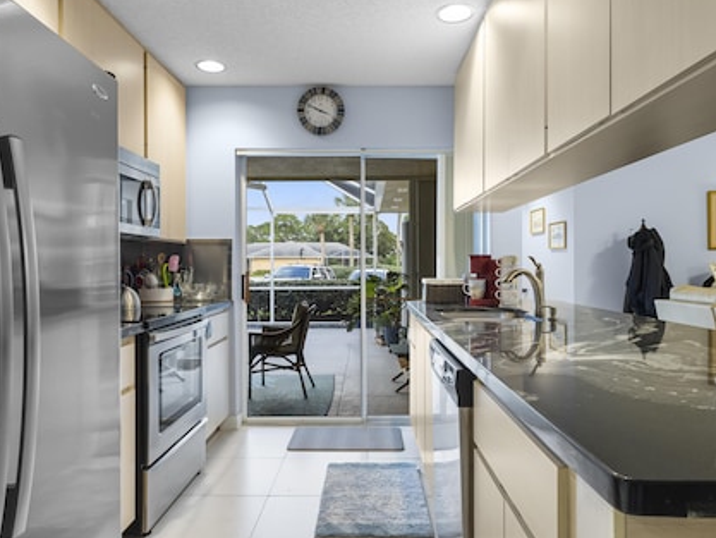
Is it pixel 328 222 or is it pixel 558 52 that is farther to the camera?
pixel 328 222

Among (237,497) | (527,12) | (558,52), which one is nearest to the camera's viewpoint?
(558,52)

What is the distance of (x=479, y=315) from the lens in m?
2.57

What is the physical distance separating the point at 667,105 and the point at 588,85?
25 cm

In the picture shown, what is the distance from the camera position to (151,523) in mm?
2391

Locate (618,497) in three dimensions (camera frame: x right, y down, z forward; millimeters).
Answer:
(284, 248, 581)

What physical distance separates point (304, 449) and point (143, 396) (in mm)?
1370

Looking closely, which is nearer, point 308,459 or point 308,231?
point 308,459

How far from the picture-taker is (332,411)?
4180 millimetres

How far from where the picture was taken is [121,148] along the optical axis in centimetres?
267

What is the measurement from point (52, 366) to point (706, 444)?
1211 millimetres

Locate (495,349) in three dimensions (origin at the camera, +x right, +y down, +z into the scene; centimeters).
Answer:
(37, 22, 145)

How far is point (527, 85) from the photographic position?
193 cm

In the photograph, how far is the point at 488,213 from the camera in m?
4.03

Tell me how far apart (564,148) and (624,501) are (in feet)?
4.34

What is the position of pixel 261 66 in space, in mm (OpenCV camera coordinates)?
(-619, -1304, 3412)

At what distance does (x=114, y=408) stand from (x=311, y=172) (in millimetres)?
3062

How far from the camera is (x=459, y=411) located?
5.14ft

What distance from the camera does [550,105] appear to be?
5.62 ft

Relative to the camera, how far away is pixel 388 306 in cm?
429

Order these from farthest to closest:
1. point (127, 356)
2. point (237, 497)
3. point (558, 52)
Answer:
point (237, 497) → point (127, 356) → point (558, 52)

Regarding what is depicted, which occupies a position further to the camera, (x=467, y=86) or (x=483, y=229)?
(x=483, y=229)

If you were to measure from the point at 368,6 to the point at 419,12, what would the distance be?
0.89 ft
